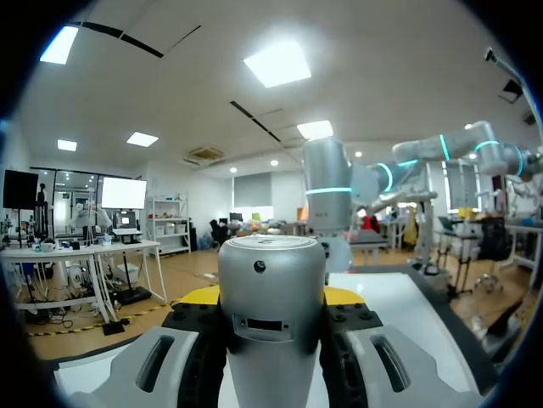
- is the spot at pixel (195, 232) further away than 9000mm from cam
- No.
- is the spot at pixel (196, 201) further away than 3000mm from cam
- Yes.
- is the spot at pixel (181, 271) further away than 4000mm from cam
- No.
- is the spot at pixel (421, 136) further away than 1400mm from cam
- Yes.
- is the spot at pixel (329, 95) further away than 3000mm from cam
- No.
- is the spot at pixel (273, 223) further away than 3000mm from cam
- Yes.
